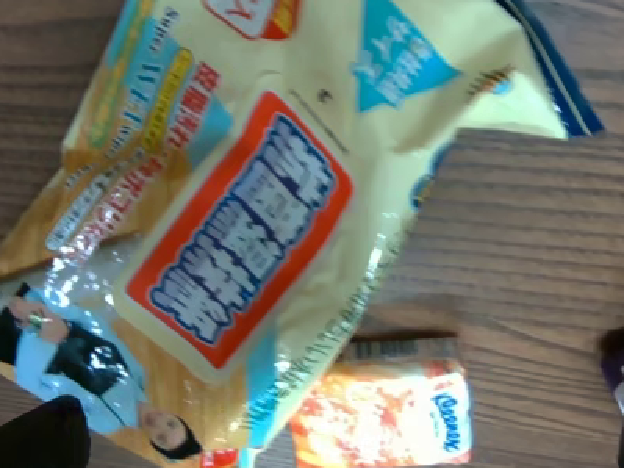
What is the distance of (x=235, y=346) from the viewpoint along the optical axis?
16.6 cm

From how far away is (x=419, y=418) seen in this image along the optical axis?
7.77 inches

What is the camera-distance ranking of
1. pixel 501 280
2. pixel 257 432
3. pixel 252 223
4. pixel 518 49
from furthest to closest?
pixel 501 280 → pixel 257 432 → pixel 252 223 → pixel 518 49

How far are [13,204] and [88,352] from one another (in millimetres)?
68

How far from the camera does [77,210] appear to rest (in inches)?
6.40

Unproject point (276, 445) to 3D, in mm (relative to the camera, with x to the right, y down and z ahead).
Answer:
(-17, 103, 247)

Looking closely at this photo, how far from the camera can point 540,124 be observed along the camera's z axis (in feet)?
0.448

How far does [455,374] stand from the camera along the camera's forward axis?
0.191m

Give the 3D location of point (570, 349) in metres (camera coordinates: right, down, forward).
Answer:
(0.113, 0.051, 0.214)

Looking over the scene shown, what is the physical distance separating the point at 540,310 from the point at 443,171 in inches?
3.01

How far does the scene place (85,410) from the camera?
0.180 m

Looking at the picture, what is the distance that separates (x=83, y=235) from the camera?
0.533ft

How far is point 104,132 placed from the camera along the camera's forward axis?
0.168 meters

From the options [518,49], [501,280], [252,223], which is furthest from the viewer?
[501,280]

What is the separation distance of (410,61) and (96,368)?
14.0cm

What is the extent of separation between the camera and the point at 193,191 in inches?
6.11

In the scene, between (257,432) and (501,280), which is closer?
(257,432)

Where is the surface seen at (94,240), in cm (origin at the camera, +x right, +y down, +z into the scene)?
(-6.7, 0.2, 16.2)

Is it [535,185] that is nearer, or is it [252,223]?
[252,223]

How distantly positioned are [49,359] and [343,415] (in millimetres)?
107

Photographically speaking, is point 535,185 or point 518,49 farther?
point 535,185

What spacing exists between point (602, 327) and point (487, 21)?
5.76 inches
